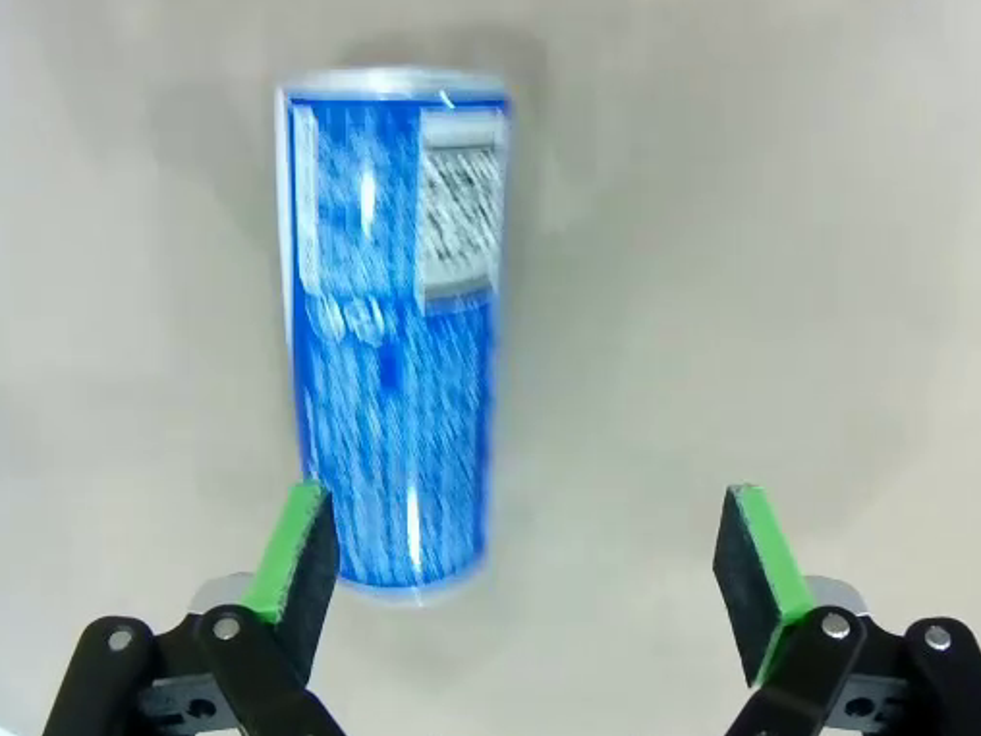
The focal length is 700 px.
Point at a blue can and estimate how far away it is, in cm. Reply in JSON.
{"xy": [392, 325], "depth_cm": 15.5}
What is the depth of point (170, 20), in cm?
15.6
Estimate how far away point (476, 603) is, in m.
0.254
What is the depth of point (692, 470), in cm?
25.0
